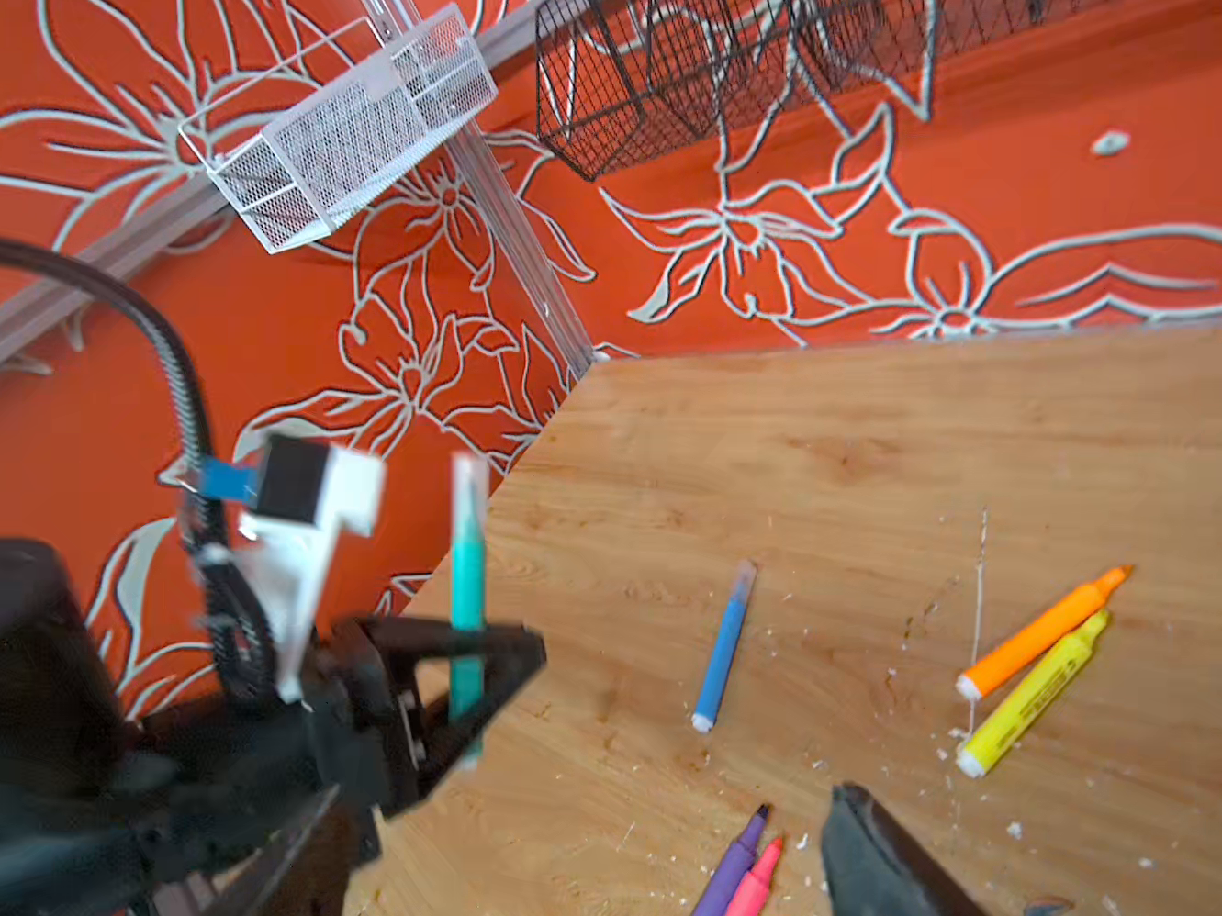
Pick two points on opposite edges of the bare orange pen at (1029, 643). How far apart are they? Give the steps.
Physical span ≈ 12.8 cm
Endpoints: (961, 694), (1133, 567)
Apparent span = √((1133 - 961)² + (694 - 567)²) = 214 px
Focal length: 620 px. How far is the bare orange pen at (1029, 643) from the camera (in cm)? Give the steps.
Depth = focal length × physical span / apparent span = 620 × 12.8 / 214 = 37.1 cm
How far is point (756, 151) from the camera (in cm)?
60.8
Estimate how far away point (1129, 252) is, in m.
0.494
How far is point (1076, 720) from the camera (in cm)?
33.8
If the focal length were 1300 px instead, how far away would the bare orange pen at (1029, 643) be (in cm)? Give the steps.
Depth = focal length × physical span / apparent span = 1300 × 12.8 / 214 = 77.8 cm
